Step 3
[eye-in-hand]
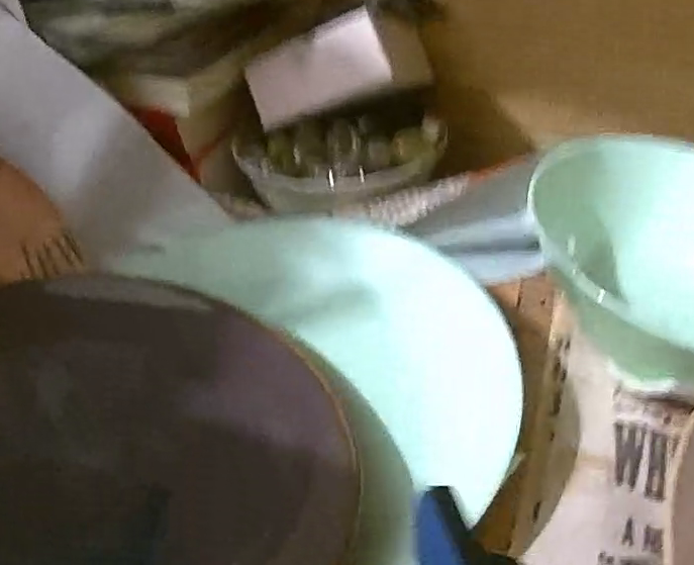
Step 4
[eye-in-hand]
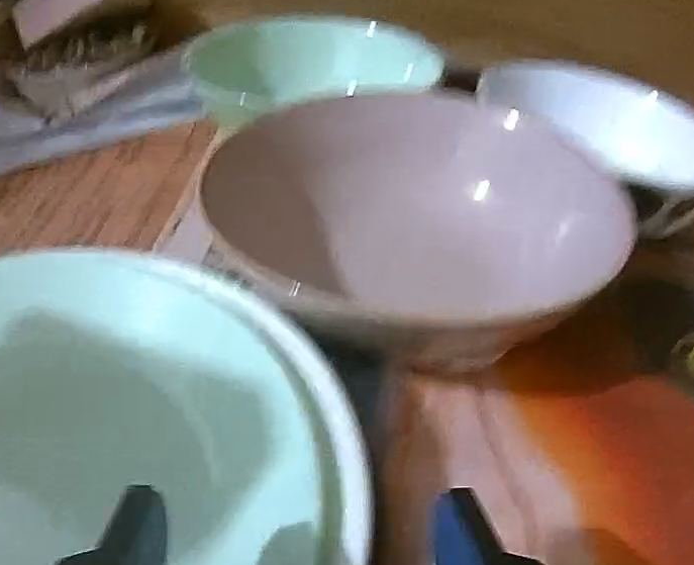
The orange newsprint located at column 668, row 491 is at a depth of 17.3 cm.
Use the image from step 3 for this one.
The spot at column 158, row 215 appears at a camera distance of 28.8 cm.
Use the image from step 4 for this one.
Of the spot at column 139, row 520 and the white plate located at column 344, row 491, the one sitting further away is the white plate located at column 344, row 491.
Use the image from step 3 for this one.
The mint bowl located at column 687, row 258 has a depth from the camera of 26.5 cm.
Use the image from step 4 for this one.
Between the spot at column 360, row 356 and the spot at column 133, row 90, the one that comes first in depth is the spot at column 360, row 356.
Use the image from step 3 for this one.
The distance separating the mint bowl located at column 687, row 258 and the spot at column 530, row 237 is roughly 7.8 cm.
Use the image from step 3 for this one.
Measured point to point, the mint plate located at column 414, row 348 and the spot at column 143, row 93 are 17.1 cm apart.
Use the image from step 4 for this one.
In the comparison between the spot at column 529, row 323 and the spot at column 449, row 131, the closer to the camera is the spot at column 529, row 323.
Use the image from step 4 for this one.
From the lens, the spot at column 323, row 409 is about 15.7 cm away.
